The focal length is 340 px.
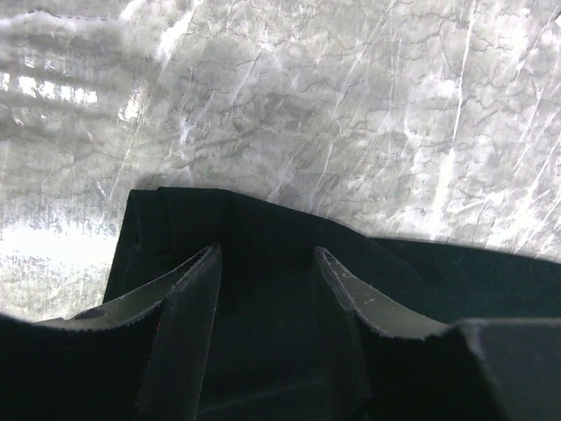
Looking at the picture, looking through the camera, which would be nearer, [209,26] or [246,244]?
[209,26]

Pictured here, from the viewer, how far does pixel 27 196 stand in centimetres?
12.8

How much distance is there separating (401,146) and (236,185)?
82 mm

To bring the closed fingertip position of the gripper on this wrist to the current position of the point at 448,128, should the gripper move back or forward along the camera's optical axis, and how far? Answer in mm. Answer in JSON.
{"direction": "forward", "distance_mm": 20}

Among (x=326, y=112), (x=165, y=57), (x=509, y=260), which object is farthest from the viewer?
(x=509, y=260)

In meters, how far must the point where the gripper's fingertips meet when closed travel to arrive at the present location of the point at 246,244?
0.009

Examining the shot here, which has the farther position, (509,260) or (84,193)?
(509,260)

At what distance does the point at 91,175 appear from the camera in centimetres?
13.2

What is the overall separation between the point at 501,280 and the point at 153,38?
224mm

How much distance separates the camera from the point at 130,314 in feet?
0.24

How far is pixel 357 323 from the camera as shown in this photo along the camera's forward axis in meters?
0.07

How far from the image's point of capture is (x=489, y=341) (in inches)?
1.26

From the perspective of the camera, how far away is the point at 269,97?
143mm

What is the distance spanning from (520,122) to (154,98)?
0.18 metres

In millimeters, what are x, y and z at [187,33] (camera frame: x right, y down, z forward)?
(-35, -67, 128)

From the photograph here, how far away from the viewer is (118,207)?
0.452 ft

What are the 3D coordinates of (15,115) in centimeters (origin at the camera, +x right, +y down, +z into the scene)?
(-9.3, -3.4, 12.0)

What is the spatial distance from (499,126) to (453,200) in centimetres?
4.4

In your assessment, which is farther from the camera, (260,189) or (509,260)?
(509,260)

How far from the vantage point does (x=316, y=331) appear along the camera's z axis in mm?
174

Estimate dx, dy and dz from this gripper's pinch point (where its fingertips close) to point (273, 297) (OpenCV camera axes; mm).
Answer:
(3, 23, 13)

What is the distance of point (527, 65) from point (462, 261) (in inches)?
4.20

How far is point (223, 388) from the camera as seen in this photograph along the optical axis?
0.17 m

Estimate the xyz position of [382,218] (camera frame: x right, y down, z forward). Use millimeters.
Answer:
(52, 3, 173)

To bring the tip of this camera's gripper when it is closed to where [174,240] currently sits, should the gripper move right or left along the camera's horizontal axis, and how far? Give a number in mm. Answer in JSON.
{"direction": "left", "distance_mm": 36}

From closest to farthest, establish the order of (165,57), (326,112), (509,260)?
(165,57)
(326,112)
(509,260)

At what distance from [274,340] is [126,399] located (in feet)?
0.36
